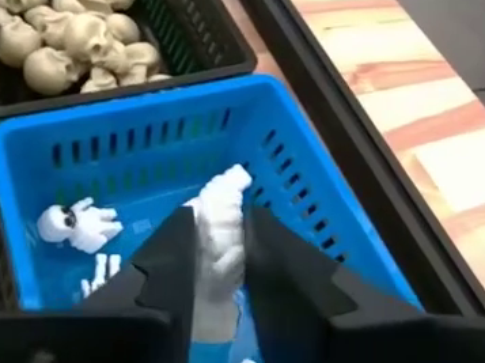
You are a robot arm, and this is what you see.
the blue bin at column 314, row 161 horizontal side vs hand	right
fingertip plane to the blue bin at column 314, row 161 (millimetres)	52
